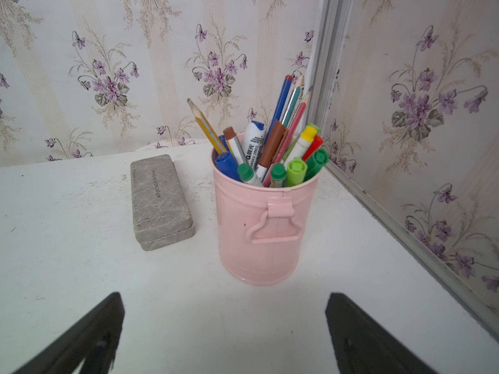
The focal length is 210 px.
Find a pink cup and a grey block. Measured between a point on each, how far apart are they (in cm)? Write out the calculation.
Pink cup: at (260, 216), depth ≈ 16.6 cm
Grey block: at (162, 222), depth ≈ 24.4 cm
Difference across the image ≈ 10.1 cm
Depth difference = 24.4 − 16.6 = 7.8 cm
Distance = √(difference across the image² + depth difference²) = √(10.1² + 7.8²) = 12.8 cm
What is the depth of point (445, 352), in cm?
16.7
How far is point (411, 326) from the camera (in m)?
0.181
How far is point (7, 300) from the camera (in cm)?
21.4
